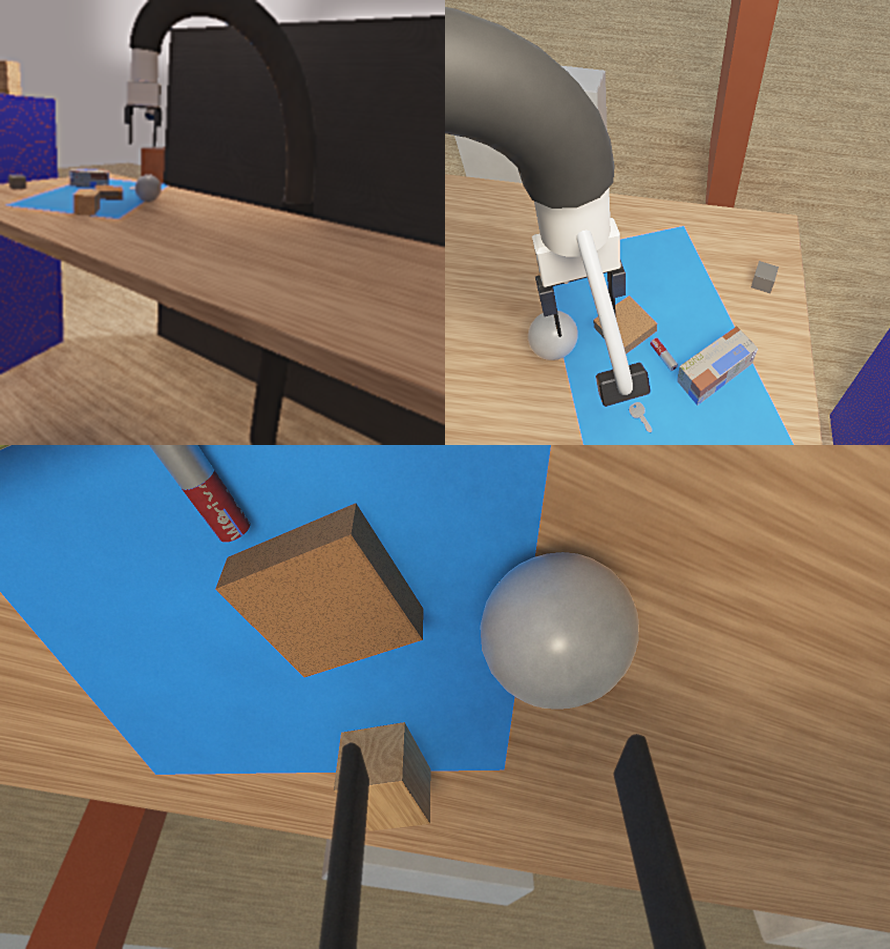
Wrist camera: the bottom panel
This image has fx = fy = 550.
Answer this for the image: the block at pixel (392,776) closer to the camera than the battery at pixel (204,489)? no
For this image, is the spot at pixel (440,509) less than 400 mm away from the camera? yes
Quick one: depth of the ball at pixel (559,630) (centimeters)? ~20.4 cm
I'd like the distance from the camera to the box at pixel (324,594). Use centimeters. ~23.2 cm
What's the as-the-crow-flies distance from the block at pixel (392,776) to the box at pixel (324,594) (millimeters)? ~130 mm
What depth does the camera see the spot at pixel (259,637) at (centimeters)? ~28.5 cm
